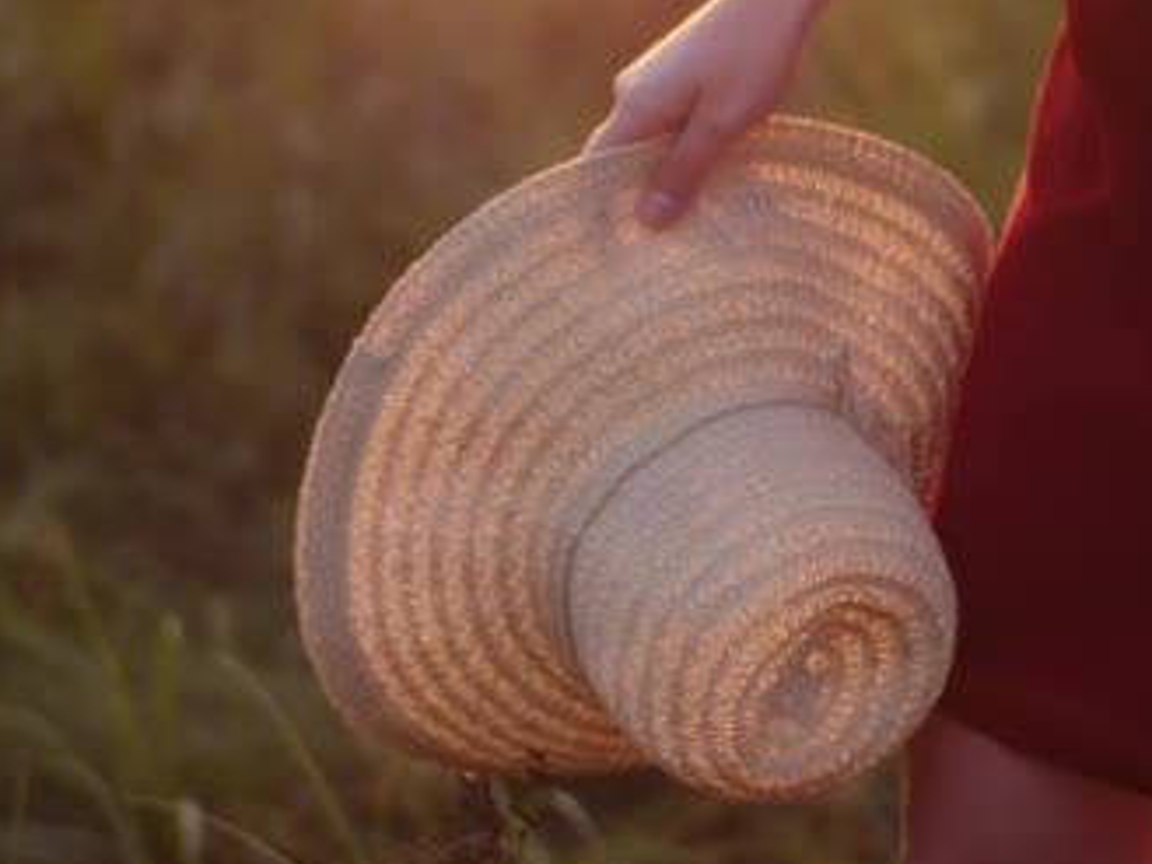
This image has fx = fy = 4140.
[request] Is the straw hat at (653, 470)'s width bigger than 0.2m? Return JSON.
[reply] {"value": true}
